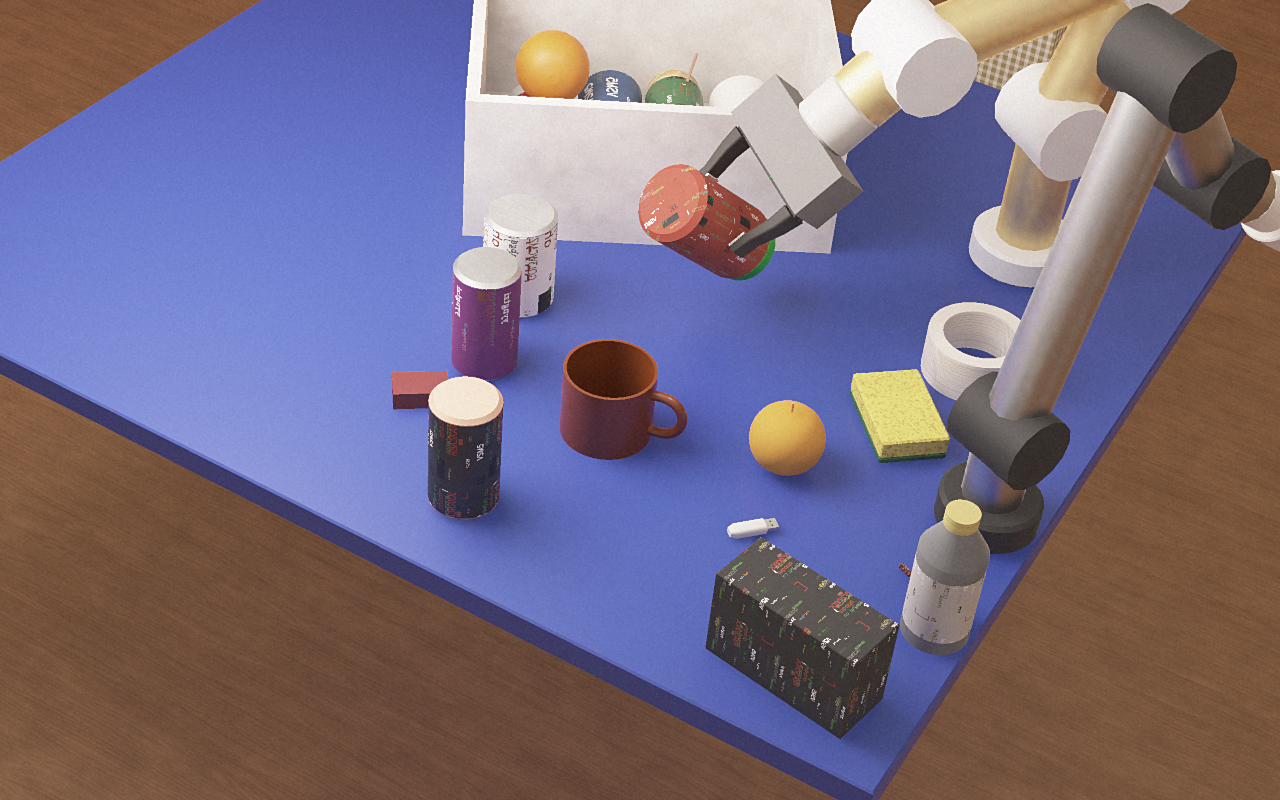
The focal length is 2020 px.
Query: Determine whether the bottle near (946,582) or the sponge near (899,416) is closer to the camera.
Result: the bottle
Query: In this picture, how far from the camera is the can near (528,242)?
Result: 201 cm
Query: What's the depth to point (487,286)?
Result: 192 cm
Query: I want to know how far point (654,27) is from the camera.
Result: 234 cm
